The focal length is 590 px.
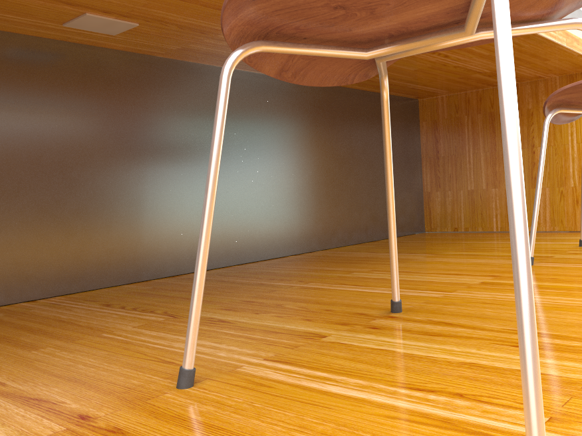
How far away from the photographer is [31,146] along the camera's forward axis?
125 cm

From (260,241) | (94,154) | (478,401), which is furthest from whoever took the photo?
(260,241)

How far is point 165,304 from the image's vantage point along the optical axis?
1.11m

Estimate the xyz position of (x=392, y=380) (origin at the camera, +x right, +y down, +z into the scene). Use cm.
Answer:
(10, 16, 59)

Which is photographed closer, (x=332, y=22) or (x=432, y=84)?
(x=332, y=22)

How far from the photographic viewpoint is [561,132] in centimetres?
208

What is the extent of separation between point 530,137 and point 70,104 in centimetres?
160

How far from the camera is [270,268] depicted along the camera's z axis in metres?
1.57

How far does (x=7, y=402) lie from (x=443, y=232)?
2.01 metres

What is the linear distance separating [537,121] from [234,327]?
168 centimetres

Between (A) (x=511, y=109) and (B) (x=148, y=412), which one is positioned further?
(B) (x=148, y=412)

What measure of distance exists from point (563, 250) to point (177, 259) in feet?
3.34

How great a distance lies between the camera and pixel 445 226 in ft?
7.90

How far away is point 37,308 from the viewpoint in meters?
1.15

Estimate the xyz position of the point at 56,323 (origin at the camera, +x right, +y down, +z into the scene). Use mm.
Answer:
(-391, 176, 992)

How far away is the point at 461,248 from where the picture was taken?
5.82 feet

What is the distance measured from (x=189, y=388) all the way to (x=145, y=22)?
856mm

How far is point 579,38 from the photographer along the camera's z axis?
1725 millimetres

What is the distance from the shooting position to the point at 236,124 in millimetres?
1687

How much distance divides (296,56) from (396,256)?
0.35m

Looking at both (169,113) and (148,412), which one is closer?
(148,412)

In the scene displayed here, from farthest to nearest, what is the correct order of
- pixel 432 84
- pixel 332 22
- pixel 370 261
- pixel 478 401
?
pixel 432 84
pixel 370 261
pixel 332 22
pixel 478 401

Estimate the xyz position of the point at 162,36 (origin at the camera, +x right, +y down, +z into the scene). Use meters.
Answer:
(-0.29, -0.40, 1.32)
